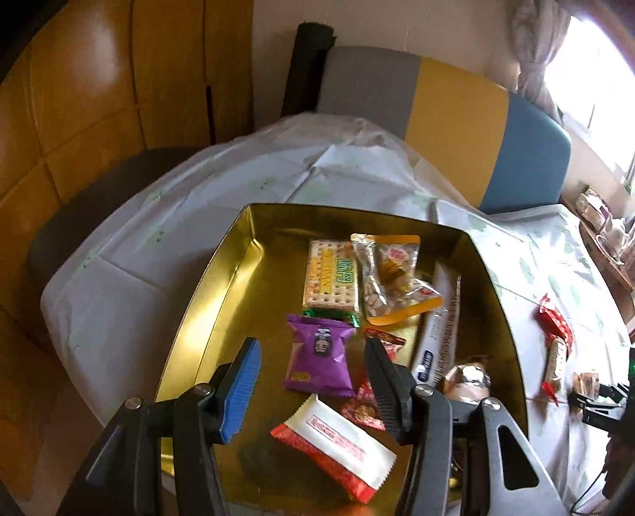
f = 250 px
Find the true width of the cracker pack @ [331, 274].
0.050 m

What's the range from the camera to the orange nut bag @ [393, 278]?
0.231 m

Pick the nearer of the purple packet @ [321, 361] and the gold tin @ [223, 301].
The purple packet

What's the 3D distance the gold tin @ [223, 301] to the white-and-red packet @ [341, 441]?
0.174 m

